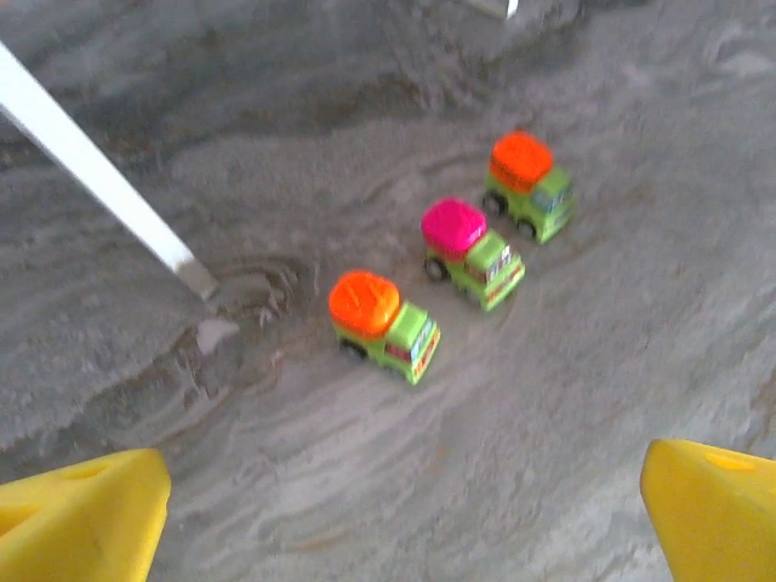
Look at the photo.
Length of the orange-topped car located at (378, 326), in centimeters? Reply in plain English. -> Lengthwise, the orange-topped car located at (378, 326) comes in at around 5 cm.
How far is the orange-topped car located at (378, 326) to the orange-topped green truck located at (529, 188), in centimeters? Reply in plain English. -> The distance from the orange-topped car located at (378, 326) to the orange-topped green truck located at (529, 188) is 11 cm.
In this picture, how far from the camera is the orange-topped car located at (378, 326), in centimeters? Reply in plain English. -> The distance from the camera to the orange-topped car located at (378, 326) comes out to 20 cm.
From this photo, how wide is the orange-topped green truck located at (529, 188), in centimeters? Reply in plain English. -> The orange-topped green truck located at (529, 188) is roughly 5 cm across.
